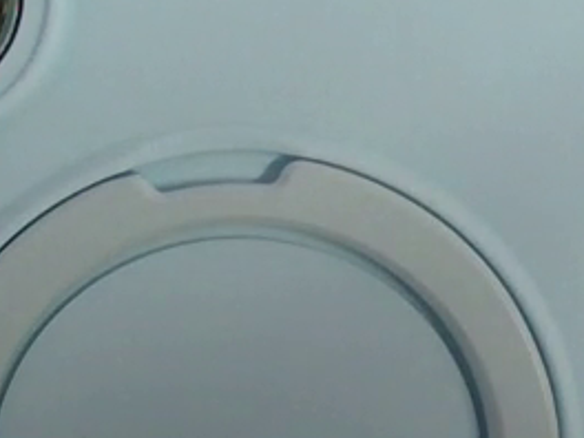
Depth of the spot at (x=244, y=226) from the viewer in cm? No need to be exact. Format: JSON

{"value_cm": 8}

What is the distance between the spot at (x=38, y=293) and the spot at (x=483, y=403), measured point to point in cm? No need to be exact. Format: JSON

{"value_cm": 4}

How much distance separates the camera from the spot at (x=416, y=434) in cm? No need to be exact. Format: JSON

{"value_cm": 8}

